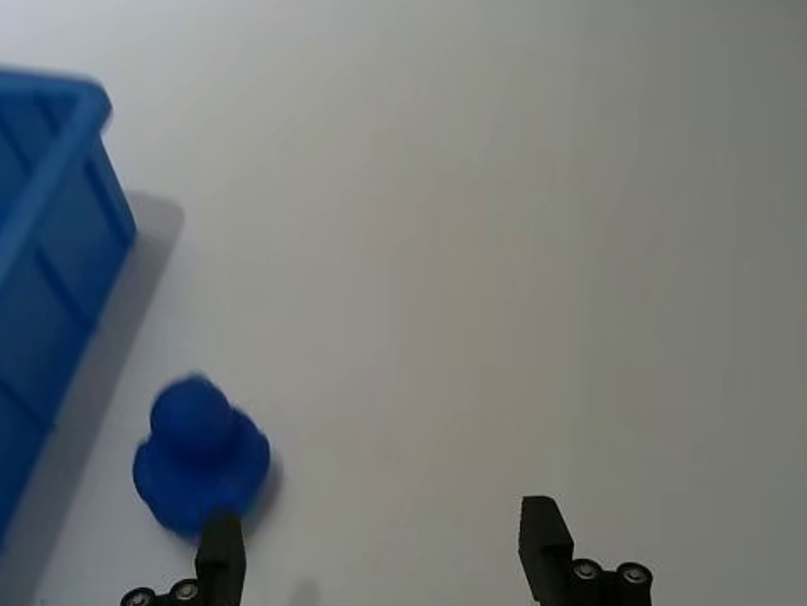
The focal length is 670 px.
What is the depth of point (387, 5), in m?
0.410
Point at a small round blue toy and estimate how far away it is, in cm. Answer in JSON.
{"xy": [201, 465], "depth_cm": 22.2}
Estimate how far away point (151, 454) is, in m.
0.227
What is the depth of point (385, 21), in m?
0.402
